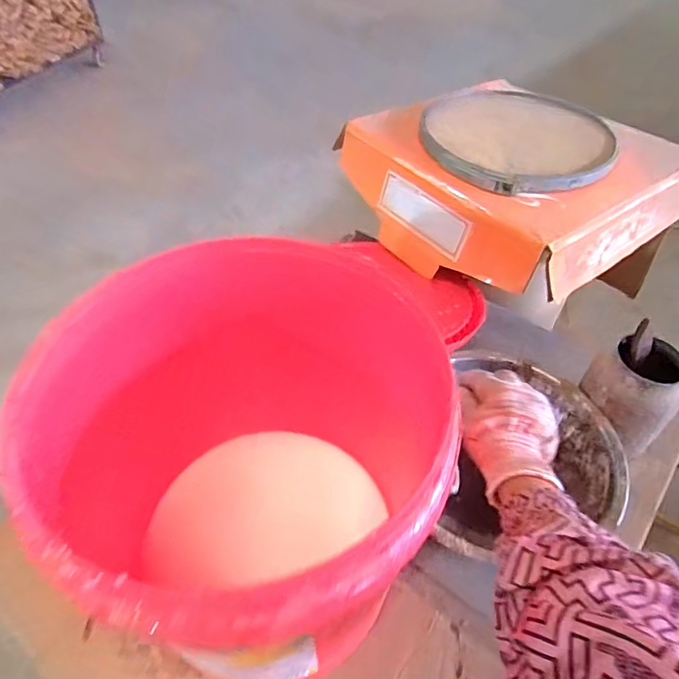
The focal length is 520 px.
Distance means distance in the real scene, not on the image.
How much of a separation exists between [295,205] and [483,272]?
65.41 inches

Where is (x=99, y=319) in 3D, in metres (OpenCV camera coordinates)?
(-0.188, -0.016, 0.407)

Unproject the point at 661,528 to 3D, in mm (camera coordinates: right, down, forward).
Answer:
(1045, 613, 1691)

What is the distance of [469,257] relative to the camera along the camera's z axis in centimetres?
76.0

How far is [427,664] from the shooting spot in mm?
519

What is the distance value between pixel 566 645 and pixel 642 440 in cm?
43.5

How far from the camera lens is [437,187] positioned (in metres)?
0.770

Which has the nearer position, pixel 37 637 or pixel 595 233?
pixel 37 637

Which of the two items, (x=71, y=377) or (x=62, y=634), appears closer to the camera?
(x=71, y=377)

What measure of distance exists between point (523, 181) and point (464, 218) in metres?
0.093

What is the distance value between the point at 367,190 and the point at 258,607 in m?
0.737

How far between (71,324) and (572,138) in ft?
2.577

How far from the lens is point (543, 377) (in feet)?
2.268

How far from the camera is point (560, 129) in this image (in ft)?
2.790

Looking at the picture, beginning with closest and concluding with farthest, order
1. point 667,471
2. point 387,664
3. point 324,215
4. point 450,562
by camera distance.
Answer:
point 387,664
point 450,562
point 667,471
point 324,215

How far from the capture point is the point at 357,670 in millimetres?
513

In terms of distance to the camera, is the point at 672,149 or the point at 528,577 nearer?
the point at 528,577

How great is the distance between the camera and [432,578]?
1.890 ft

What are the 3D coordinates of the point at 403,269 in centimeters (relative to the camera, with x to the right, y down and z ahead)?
(10.3, -11.3, 84.2)

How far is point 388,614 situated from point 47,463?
37.5 cm

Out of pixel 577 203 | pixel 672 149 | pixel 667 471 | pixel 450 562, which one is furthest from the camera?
pixel 672 149

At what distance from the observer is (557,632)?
0.296 metres

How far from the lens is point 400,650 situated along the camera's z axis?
526 millimetres
